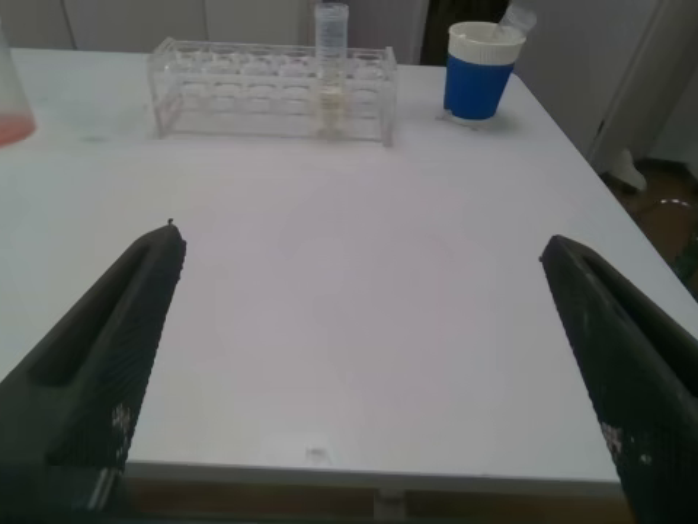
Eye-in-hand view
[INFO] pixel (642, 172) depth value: 181.7cm
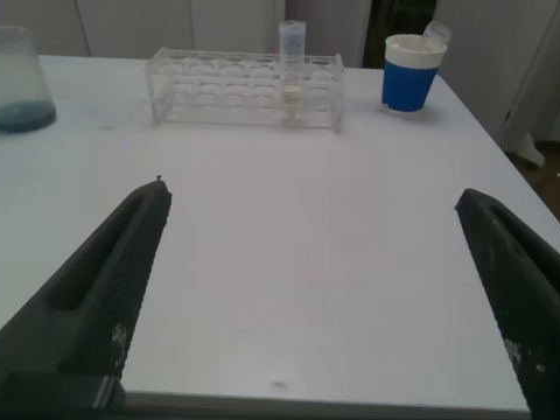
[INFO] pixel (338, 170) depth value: 41.5cm
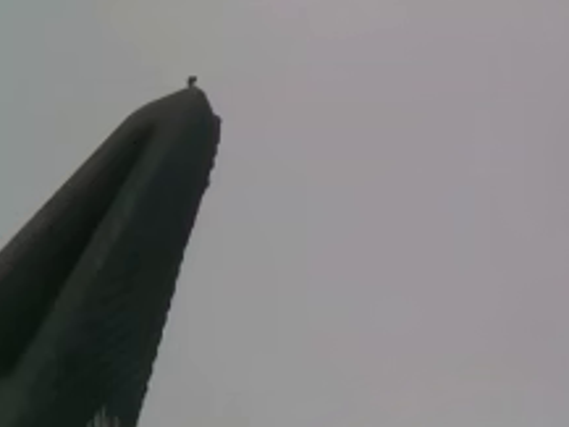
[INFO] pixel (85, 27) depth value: 45.6cm
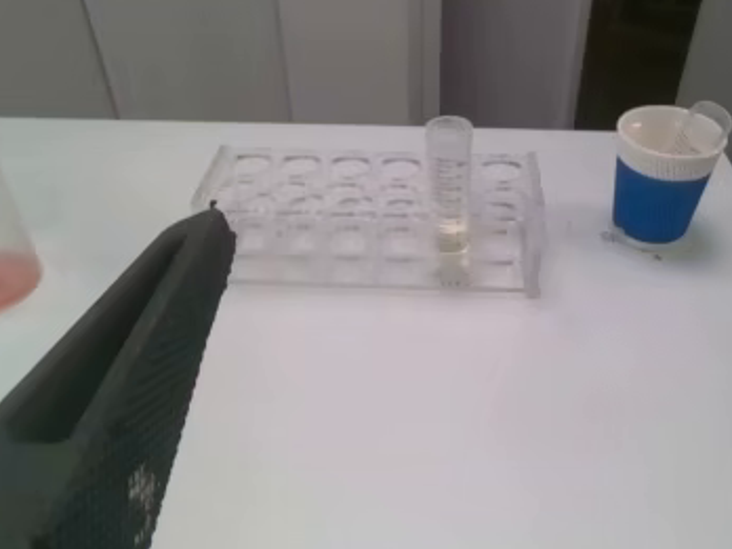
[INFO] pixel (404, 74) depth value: 112.3cm
